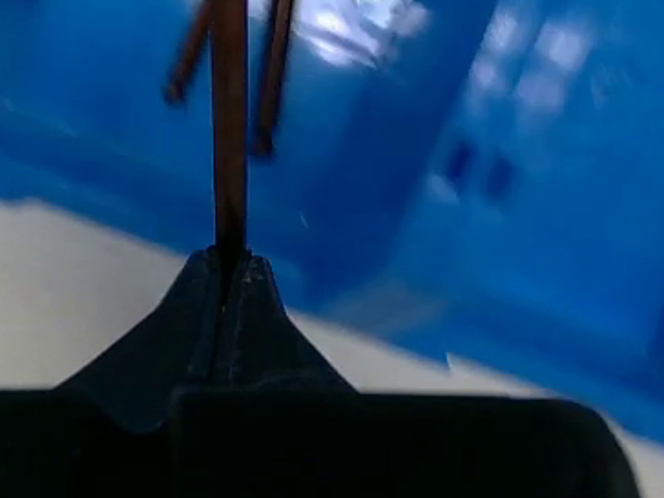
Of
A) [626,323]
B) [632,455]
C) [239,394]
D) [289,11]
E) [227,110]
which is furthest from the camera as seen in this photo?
[632,455]

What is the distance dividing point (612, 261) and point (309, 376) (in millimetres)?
240

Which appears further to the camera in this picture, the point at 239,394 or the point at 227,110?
the point at 227,110

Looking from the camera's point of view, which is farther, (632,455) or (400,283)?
(632,455)

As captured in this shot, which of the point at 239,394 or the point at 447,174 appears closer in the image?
the point at 239,394

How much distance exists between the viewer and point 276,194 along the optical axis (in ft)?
0.89

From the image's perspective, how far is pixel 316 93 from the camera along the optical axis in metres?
0.26

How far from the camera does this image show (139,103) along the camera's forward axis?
0.26 metres

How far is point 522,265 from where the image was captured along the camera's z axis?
0.29 m

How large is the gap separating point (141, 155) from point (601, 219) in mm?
180

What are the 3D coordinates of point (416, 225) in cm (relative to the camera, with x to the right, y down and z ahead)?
(2.0, -0.6, 17.6)

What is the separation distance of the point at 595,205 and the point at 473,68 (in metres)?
0.14

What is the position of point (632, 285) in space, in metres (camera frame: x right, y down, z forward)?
(0.119, 0.014, 0.301)

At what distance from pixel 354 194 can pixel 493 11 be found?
0.09 m

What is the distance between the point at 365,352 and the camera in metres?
0.30

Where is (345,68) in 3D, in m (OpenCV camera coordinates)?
(0.005, -0.067, 0.262)

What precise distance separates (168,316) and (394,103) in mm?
147

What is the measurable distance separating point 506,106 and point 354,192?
8.8cm

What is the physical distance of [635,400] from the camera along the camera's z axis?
0.27m

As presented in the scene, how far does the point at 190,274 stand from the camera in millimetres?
129

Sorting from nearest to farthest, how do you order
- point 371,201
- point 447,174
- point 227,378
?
point 227,378, point 447,174, point 371,201

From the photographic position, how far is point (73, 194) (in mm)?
225

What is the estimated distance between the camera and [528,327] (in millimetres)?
289
